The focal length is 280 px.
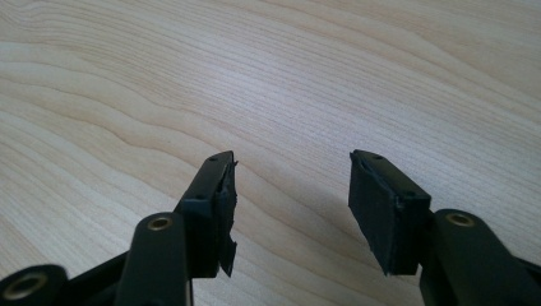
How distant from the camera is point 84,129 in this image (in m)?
0.16

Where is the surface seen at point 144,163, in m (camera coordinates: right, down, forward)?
(-0.068, 0.006, 0.149)

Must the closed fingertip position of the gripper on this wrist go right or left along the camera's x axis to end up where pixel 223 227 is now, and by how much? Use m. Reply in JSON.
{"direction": "left", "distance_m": 0.021}

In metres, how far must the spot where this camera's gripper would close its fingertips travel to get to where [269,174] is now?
0.03

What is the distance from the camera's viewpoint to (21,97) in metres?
0.18

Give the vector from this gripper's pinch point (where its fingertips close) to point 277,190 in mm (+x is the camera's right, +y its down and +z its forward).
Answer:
(-5, 12, 22)

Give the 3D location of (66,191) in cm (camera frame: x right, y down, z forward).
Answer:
(-11.1, 2.1, 15.1)

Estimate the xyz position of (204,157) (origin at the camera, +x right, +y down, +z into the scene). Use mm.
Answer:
(-34, 2, 146)

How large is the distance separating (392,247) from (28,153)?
0.654 ft

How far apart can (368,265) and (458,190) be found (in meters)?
0.05

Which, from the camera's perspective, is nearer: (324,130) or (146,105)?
(324,130)

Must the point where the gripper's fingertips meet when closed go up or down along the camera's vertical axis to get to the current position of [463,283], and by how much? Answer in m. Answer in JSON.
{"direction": "down", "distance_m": 0.018}

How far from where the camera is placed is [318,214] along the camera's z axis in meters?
0.13

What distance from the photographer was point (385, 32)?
0.506 ft

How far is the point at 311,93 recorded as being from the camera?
14.8 cm

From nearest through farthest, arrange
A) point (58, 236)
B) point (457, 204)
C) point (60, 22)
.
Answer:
point (457, 204) < point (58, 236) < point (60, 22)

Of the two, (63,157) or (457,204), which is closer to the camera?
(457,204)

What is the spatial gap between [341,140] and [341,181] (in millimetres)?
21

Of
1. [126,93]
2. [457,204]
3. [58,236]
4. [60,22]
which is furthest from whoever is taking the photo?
[60,22]

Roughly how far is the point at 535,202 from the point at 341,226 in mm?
81

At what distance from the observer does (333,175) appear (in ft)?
0.43

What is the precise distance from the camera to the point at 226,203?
0.08 meters

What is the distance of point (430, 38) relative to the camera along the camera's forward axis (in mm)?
149

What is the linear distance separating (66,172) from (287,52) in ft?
0.47

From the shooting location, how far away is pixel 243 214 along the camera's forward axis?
0.435 ft

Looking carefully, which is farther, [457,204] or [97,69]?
[97,69]
